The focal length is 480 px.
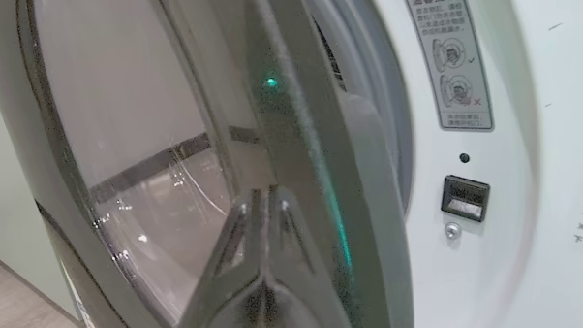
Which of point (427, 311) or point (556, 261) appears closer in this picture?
point (556, 261)

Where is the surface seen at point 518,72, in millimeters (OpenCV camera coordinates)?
(92, -37, 197)

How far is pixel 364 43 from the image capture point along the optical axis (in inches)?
9.49

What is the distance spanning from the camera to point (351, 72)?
0.820 ft

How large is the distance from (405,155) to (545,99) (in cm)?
8.3

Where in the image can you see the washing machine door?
(107,116)

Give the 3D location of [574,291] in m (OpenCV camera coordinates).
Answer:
(0.126, 0.057, 0.223)

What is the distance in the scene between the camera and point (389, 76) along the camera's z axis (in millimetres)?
243

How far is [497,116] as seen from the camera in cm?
21.9

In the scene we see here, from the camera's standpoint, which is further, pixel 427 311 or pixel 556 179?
pixel 427 311

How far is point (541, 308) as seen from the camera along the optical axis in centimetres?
23.7

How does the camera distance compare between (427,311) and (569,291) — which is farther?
(427,311)

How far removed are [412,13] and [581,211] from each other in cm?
11.1

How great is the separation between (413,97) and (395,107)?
1.1cm

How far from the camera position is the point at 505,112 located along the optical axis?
0.215m

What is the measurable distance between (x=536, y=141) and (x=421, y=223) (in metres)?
0.087

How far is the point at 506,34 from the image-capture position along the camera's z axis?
19.2cm

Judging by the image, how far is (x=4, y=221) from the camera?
709mm
